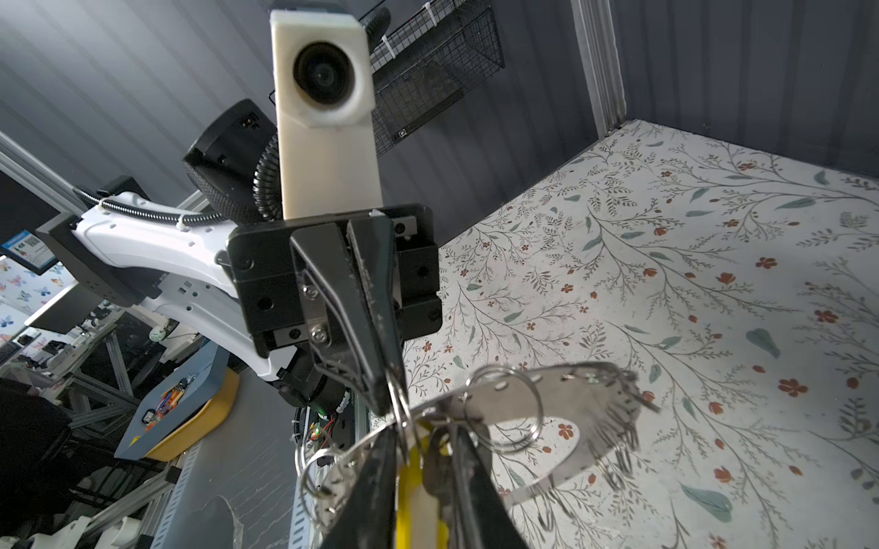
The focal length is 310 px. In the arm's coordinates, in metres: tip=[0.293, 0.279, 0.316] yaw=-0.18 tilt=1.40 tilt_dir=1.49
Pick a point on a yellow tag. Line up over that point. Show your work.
Yellow tag: at (410, 504)
Going straight down, the gripper lands at: (420, 443)
Error right in the image ≈ 0.001 m
Error up in the image ≈ -0.016 m
Image right, in the arm's axes = (cos(yaw), sin(yaw)) = (cos(-0.18), sin(-0.18)) = (0.984, -0.179)
Image up, in the arm's axes = (-sin(yaw), cos(yaw)) = (0.179, 0.984)
Move = error right * image right + error up * image up = 0.001 * (0.984, -0.179) + (-0.016) * (0.179, 0.984) = (-0.002, -0.016) m
Target = tip + move = (0.293, 0.279) + (-0.002, -0.016) = (0.291, 0.263) m
Length of the move = sqrt((-0.002)^2 + (-0.016)^2) = 0.016 m
Lined up before moving (within 0.02 m)? 0.016 < 0.02, so yes
